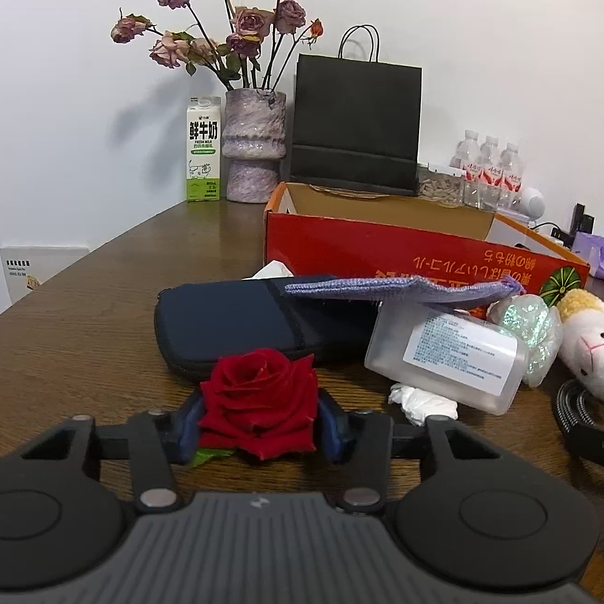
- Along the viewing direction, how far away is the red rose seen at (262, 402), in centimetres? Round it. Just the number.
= 13
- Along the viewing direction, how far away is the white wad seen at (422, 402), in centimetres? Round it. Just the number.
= 15
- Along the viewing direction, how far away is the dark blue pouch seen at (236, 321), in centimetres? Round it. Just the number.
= 20
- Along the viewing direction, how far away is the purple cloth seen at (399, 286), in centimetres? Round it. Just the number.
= 15
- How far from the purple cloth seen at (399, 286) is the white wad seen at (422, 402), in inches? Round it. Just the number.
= 2
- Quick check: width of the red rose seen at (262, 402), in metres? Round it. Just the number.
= 0.05
